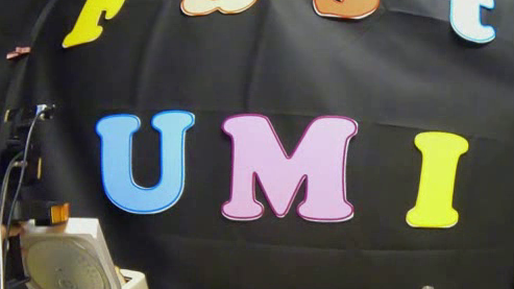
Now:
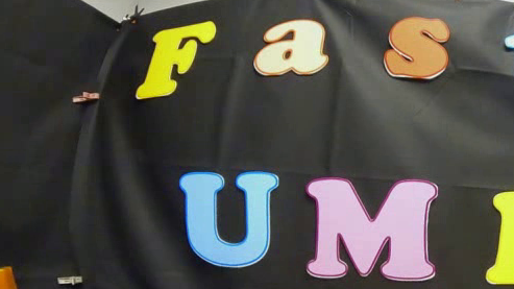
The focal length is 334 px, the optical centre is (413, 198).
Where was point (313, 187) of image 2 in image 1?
[229, 124]
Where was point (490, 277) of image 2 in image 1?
[410, 219]
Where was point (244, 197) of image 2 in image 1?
[160, 138]
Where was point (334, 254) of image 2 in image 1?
[249, 194]
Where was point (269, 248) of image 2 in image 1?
[183, 192]
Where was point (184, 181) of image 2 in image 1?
[100, 124]
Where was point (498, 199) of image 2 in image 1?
[420, 139]
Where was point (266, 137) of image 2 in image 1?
[185, 76]
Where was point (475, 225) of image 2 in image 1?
[395, 165]
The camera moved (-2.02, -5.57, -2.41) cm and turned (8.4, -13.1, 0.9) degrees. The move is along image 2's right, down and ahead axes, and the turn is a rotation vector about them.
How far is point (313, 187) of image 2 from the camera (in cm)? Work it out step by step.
In image 1: (229, 124)
Lens distortion: too large to triangulate
Depth ≈ 90.7 cm
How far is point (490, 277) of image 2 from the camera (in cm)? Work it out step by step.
In image 1: (410, 219)
Lens distortion: too large to triangulate
Depth ≈ 93.1 cm
